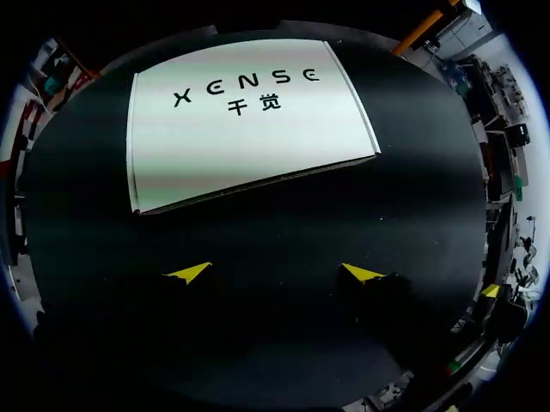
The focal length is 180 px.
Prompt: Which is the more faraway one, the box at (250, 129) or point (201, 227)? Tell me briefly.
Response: Point (201, 227) is further away.

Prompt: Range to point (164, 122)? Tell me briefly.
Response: Looks like 107 mm.

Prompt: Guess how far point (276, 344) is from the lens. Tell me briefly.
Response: I'd estimate 150 mm.

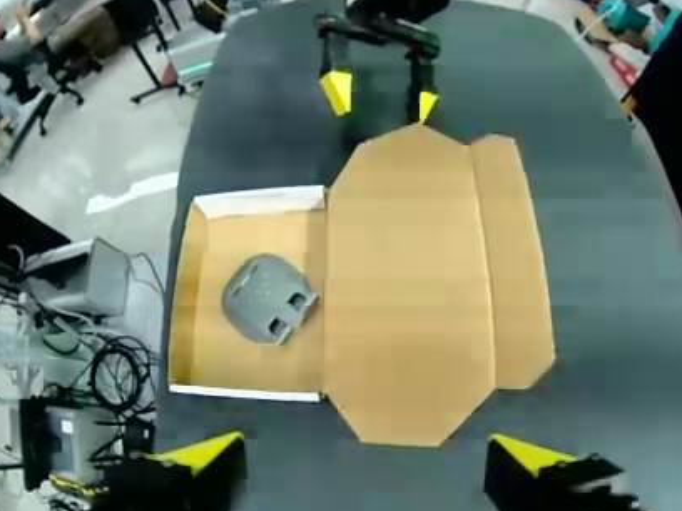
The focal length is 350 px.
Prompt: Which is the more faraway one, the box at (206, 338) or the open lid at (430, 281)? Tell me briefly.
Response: The box is further away.

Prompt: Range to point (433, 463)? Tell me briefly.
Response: Looks like 271 mm.

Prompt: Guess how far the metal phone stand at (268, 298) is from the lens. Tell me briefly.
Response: I'd estimate 324 mm.

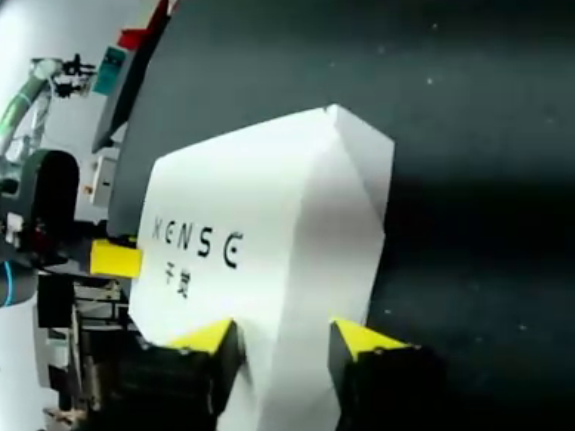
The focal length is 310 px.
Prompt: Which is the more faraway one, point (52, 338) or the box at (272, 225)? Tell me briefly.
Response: Point (52, 338) is further away.

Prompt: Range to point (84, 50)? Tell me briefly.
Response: Looks like 2303 mm.

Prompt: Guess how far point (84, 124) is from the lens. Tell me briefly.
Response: I'd estimate 2477 mm.

